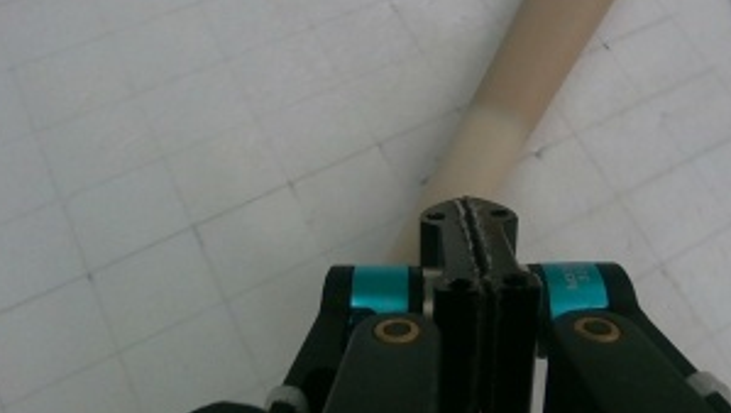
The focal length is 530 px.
How far is pixel (695, 250) from me, looking through this camera, in cm? No need to be exact.
Answer: ~12 centimetres
From where this photo was taken, how far away is the slotted spatula near (539, 62), in cm? No need to be exact.
Answer: ~13 centimetres
How far away from the viewer does pixel (91, 103) sit, in cm? No need to be exact.
Answer: ~14 centimetres
So how much further back is pixel (419, 147) than pixel (448, 306), then, in cm? No need to be exact.
Answer: ~6 centimetres
